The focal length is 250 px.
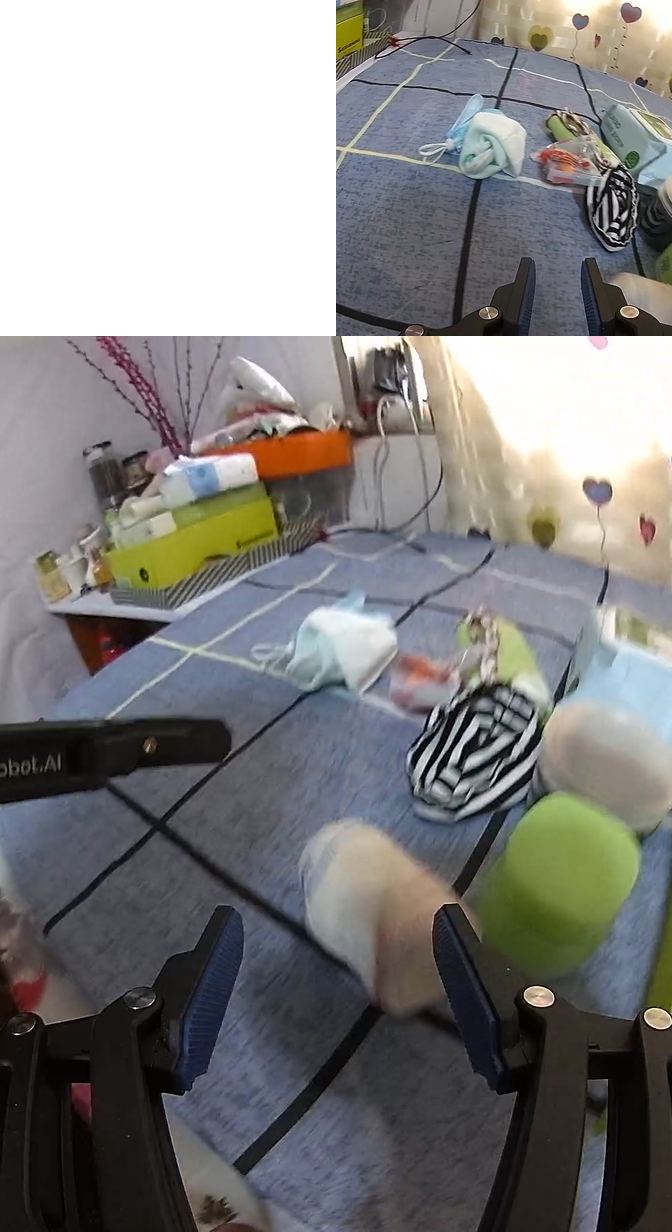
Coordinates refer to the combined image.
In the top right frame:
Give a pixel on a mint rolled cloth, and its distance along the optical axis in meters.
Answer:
[493, 151], 0.228 meters

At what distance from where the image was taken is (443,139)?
0.920 feet

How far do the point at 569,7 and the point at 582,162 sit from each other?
51.3cm

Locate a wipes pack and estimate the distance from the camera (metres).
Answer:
[642, 142], 0.268 metres

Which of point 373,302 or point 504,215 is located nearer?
point 373,302

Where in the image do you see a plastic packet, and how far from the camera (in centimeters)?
[569, 167], 23.2 centimeters

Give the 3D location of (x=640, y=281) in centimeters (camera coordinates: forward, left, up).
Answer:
(14.4, -9.6, -8.1)

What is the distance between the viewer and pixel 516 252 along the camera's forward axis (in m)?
0.192

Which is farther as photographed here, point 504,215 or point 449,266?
point 504,215

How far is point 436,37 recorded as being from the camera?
1.884ft

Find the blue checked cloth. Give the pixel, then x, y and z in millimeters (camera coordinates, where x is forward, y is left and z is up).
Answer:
(397, 223), at (195, 93, -43)

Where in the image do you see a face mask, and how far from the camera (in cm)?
(466,122), 25.4 cm

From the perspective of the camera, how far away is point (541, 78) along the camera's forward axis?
473mm

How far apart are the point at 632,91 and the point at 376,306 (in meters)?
0.682

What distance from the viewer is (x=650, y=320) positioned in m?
0.058

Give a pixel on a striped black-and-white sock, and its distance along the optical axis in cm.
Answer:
(614, 207), 21.5 cm

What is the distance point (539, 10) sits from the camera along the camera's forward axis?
1.810 ft

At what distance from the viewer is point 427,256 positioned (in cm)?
17.8

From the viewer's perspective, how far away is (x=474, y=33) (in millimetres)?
604

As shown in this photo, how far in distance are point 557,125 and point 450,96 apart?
16.5 centimetres

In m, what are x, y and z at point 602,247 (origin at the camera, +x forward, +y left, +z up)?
(0.207, -0.090, -0.073)

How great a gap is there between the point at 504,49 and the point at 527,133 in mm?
350

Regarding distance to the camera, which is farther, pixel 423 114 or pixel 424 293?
pixel 423 114
